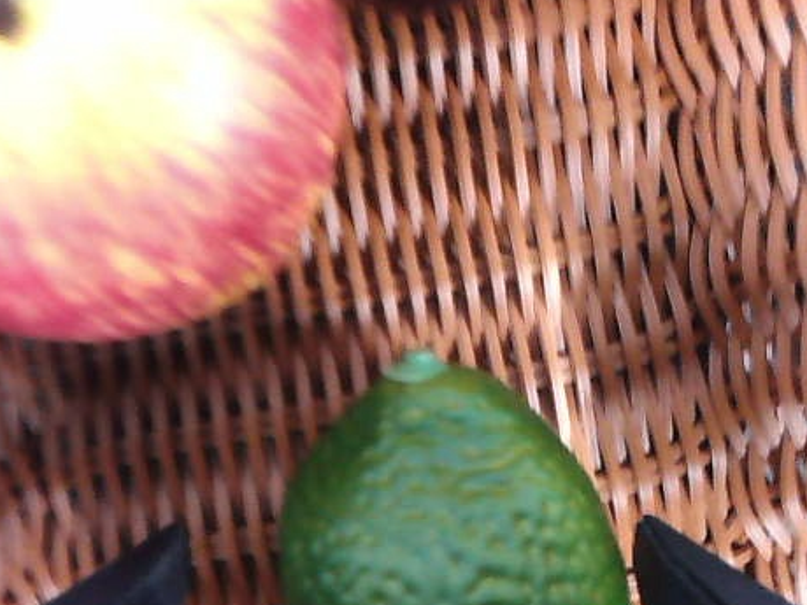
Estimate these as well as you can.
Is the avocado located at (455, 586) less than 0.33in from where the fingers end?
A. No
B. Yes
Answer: A
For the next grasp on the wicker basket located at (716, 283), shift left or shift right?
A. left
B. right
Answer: B
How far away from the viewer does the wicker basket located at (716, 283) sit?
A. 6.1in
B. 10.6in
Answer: A
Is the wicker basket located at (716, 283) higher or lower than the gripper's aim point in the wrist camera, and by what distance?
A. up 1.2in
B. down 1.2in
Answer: A
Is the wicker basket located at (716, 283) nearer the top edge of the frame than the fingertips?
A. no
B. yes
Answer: B
